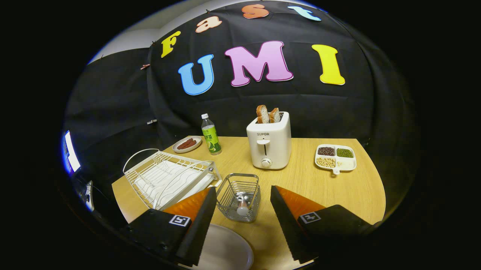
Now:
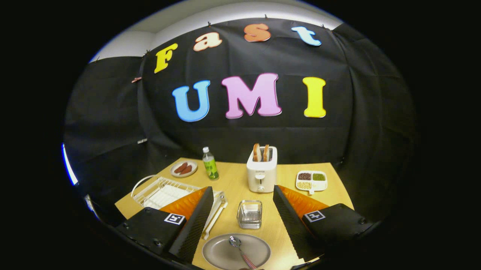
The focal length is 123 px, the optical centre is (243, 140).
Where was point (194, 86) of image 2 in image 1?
[198, 61]
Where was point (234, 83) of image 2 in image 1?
[238, 52]
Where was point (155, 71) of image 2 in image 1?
[162, 56]
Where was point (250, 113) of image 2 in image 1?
[258, 79]
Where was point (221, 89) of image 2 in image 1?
[225, 60]
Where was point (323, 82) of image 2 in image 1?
[334, 50]
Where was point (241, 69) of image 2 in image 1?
[243, 41]
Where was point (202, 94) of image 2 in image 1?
[206, 67]
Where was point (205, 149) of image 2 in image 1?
[204, 115]
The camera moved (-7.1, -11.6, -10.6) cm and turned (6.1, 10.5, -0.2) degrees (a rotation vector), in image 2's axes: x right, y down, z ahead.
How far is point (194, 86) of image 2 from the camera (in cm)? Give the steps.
Same point in image 1: (198, 61)
Lens distortion: too large to triangulate
Depth by eye ≈ 71.3 cm
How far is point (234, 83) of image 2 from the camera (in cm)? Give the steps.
Same point in image 1: (238, 52)
Lens distortion: too large to triangulate
Depth by eye ≈ 66.6 cm
